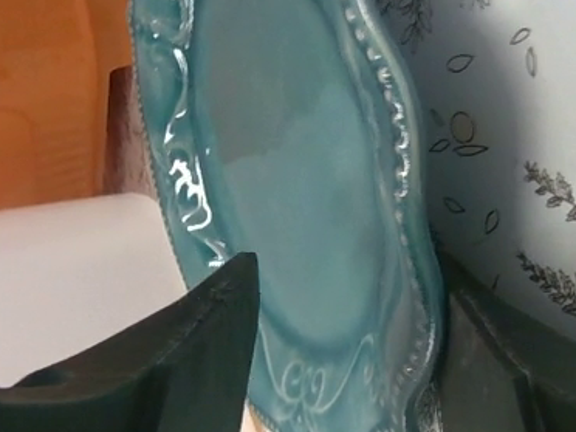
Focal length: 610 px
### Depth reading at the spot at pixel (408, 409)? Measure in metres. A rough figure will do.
Maybe 0.14 m.

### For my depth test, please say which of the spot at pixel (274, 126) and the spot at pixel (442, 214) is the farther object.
The spot at pixel (274, 126), by depth.

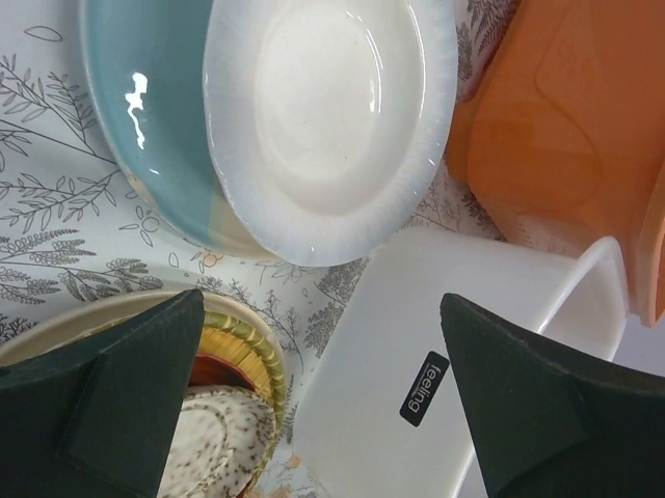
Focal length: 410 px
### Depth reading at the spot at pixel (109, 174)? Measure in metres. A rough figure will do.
Maybe 0.18 m.

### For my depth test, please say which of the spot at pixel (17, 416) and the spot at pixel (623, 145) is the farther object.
The spot at pixel (623, 145), by depth.

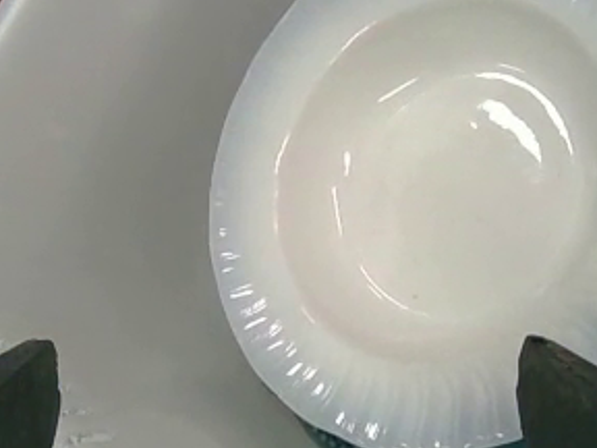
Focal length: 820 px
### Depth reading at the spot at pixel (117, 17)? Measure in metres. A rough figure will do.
Maybe 0.31 m.

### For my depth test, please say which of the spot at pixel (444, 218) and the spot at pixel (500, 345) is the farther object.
The spot at pixel (444, 218), by depth.

